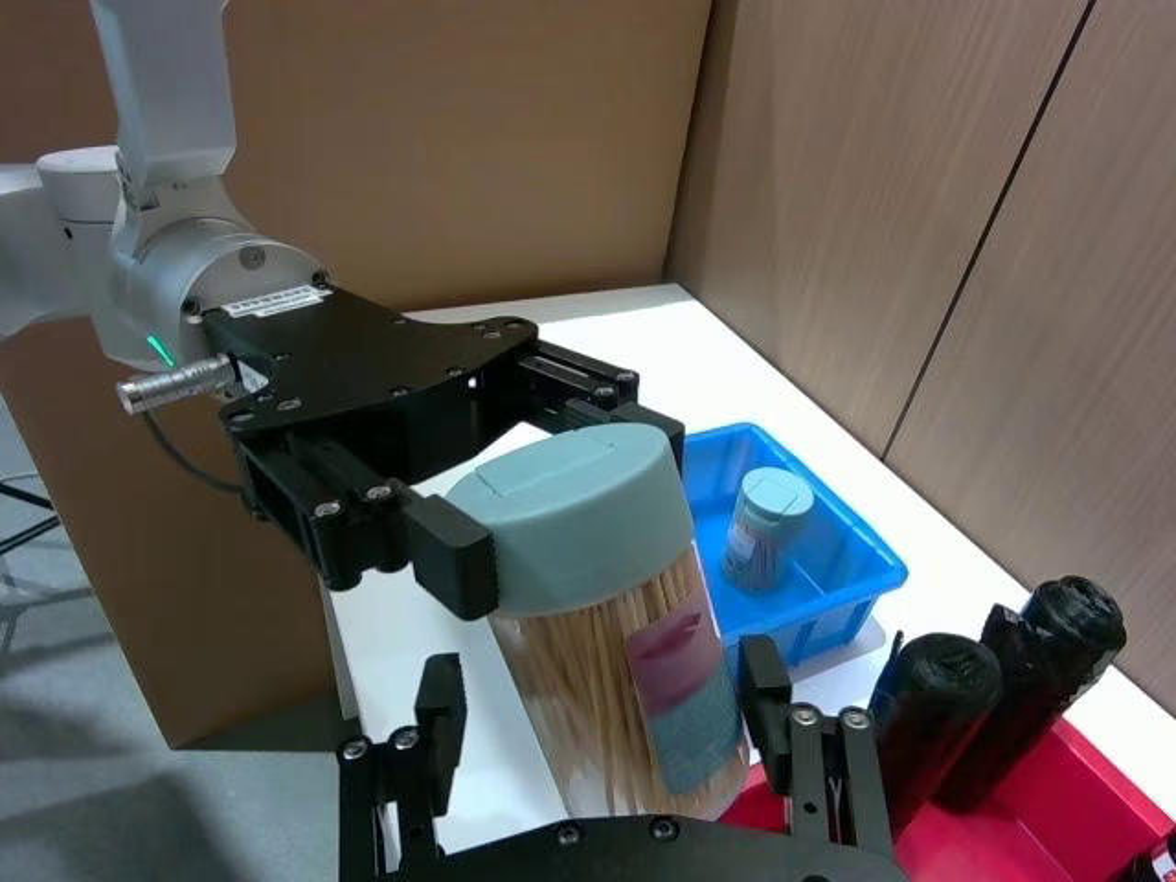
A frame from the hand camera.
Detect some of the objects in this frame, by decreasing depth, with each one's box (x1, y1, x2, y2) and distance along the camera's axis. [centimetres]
blue plastic basket: [684, 424, 908, 674]; 51.0 cm
small jar: [720, 467, 814, 594]; 47.9 cm
red plastic bin: [722, 720, 1172, 882]; 38.3 cm
small jar: [448, 424, 750, 820]; 13.6 cm

